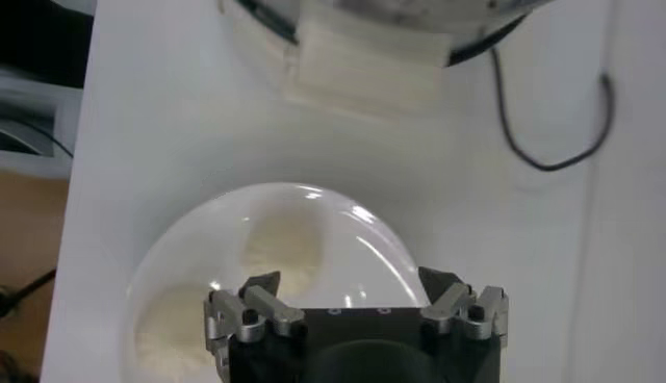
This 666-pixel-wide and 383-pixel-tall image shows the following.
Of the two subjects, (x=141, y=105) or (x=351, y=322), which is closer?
(x=351, y=322)

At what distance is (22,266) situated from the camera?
0.930m

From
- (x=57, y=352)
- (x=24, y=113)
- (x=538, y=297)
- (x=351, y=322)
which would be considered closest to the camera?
(x=351, y=322)

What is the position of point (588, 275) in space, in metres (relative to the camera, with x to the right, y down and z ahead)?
(0.315, 0.096, 0.422)

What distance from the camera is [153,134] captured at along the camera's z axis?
13.87 inches

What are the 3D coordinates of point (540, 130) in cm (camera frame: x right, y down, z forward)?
(25.1, -8.2, 41.6)

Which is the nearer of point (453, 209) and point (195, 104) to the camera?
point (195, 104)

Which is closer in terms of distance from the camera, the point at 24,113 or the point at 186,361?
the point at 186,361

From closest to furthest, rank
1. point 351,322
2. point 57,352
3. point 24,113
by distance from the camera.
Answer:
1. point 351,322
2. point 57,352
3. point 24,113

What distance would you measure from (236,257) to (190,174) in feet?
0.326

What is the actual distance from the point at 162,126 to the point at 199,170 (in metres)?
0.058

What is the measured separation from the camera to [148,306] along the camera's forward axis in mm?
334

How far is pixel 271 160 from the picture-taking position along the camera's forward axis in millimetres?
371

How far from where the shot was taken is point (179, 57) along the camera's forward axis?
35.6cm

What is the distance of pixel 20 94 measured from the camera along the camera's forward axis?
0.743 metres

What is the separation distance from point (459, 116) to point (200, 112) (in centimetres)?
29.2

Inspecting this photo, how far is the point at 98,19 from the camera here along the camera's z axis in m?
0.346

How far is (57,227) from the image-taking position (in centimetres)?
94.1

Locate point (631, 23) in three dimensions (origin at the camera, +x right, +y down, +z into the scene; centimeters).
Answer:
(37.6, -22.2, 43.3)

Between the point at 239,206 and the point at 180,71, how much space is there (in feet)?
0.513

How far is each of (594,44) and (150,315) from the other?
60.2 cm

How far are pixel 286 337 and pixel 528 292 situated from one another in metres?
0.376

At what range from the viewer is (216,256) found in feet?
1.151
